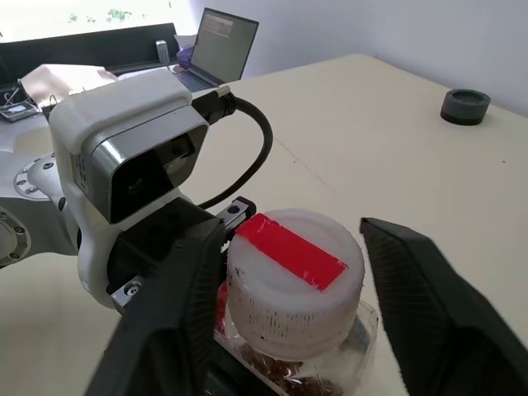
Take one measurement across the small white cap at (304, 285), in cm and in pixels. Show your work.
Actual size: about 3.7 cm
Endpoints: (228, 285), (361, 285)
Size in pixels = 361 - 228 = 133 px
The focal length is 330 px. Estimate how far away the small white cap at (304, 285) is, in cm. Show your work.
Distance = focal length * actual size / size in pixels = 330 * 3.7 / 133 = 9.2 cm
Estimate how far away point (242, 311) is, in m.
0.091
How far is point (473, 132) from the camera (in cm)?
49.1
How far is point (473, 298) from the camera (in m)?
0.065
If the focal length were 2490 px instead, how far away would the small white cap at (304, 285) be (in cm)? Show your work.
Distance = focal length * actual size / size in pixels = 2490 * 3.7 / 133 = 69.3 cm
